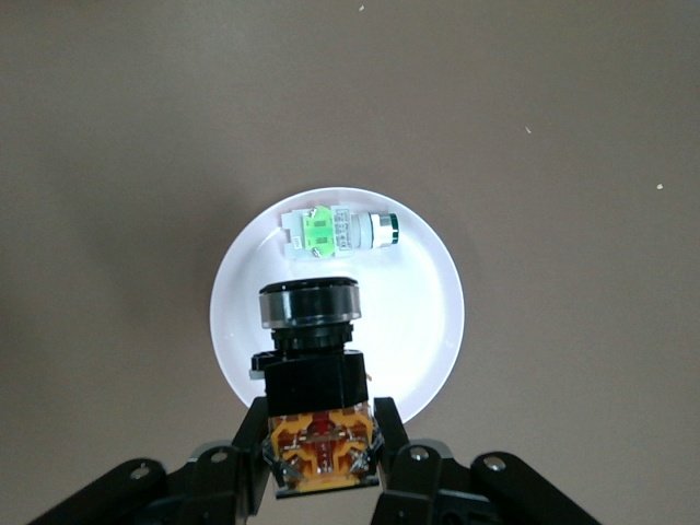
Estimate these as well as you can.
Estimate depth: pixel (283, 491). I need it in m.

0.127m

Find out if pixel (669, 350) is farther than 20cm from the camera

yes

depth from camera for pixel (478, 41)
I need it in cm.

34.4cm

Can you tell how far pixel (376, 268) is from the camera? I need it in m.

0.324m

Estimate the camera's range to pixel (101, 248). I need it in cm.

30.1cm

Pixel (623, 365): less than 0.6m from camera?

yes

